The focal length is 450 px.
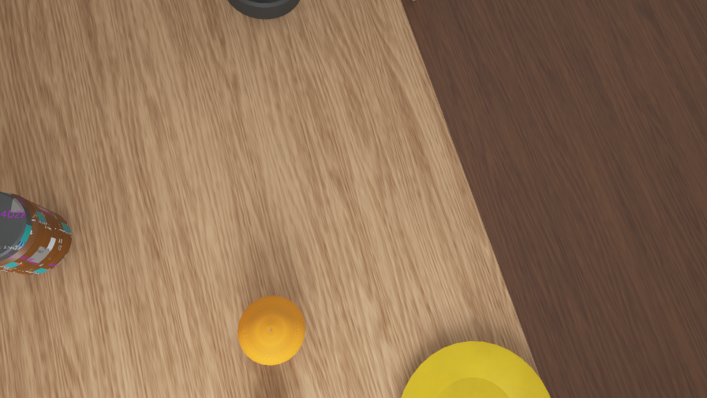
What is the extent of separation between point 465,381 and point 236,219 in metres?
0.366

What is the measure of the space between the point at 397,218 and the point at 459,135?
1.107 meters

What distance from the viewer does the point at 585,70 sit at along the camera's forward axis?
1.821m

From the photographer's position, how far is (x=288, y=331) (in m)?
0.511

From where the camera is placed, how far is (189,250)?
1.919 ft

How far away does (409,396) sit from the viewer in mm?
564

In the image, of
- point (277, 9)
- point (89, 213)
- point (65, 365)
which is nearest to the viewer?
point (65, 365)

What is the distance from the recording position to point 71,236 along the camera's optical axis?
0.562 meters

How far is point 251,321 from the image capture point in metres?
0.511

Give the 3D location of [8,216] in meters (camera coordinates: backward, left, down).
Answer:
(-0.466, 0.354, 0.018)

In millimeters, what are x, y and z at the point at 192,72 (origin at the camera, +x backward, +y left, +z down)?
(-648, 230, -181)

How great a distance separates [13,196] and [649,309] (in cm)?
183.2

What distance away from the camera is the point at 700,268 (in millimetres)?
1666

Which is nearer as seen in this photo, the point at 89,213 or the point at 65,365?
the point at 65,365

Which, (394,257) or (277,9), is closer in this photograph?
(394,257)

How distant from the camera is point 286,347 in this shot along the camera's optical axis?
509 millimetres

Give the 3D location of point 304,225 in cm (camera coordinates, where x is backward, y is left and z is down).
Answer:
(-61.5, 6.6, 3.6)

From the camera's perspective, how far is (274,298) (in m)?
0.535

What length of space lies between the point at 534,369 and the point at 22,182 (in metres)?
0.710

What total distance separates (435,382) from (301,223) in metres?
0.268

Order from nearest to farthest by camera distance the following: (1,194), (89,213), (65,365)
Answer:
(1,194) < (65,365) < (89,213)

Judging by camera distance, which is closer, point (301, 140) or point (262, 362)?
point (262, 362)

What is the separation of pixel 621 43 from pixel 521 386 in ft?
5.914
